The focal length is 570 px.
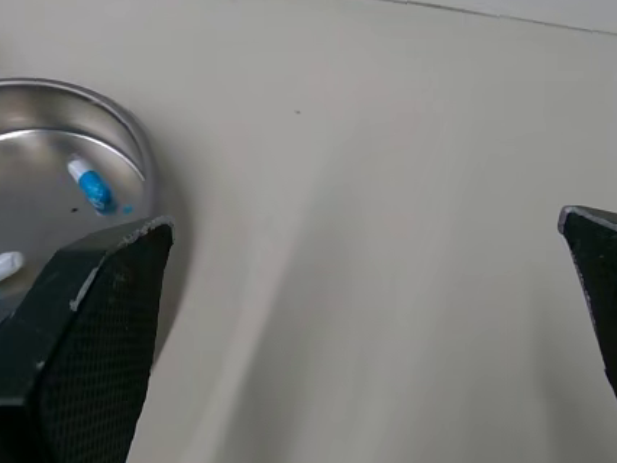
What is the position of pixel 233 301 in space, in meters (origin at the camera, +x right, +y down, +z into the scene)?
(-0.021, 0.020, 0.161)

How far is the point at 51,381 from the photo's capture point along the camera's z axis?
5.9 centimetres

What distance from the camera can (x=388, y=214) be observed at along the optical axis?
7.00 inches

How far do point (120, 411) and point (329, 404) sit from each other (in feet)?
0.25

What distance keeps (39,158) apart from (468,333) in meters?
0.15

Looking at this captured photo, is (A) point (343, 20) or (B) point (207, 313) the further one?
(A) point (343, 20)

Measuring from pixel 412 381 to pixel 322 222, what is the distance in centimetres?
5.6

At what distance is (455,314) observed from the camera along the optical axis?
0.516ft

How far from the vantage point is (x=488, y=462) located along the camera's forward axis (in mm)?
134

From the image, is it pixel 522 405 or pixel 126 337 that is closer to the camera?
pixel 126 337

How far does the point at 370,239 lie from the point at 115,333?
4.27 inches

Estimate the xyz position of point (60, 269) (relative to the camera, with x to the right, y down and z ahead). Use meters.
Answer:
(-0.031, 0.005, 0.072)

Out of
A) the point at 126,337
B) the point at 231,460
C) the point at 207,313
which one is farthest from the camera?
the point at 207,313

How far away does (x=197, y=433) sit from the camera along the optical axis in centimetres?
14.0

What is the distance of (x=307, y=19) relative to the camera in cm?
24.4

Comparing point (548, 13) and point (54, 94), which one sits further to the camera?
point (548, 13)

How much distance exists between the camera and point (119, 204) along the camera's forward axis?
0.612ft

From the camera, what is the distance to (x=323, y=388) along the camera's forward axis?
5.75 inches

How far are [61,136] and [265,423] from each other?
0.407ft

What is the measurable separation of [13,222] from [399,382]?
0.436ft

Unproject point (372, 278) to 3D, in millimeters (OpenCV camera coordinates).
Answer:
(19, 13, 164)

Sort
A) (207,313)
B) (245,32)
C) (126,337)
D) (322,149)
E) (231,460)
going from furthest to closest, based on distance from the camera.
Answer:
(245,32), (322,149), (207,313), (231,460), (126,337)

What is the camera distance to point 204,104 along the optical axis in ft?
0.69
